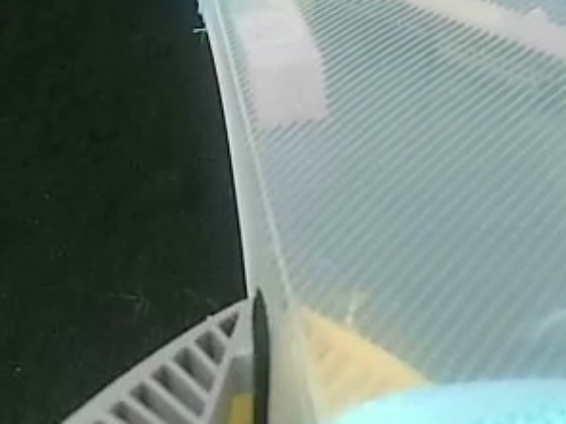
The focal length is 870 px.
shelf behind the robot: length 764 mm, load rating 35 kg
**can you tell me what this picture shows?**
a close-up of a translucent ribbed plastic sheet or bag over a dark surface, with a slotted grey gripper finger at the bottom and something light blue in the lower right corner.

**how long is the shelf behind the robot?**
764 mm

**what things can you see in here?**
ribbed translucent plastic, dark surface, slotted grey gripper finger, light blue object

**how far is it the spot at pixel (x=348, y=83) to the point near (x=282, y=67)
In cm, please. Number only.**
1.9

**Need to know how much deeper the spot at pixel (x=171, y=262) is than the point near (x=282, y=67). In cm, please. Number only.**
4.1

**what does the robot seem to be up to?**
handling a clear ribbed plastic item

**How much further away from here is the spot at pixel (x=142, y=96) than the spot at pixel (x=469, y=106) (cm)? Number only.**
6.2

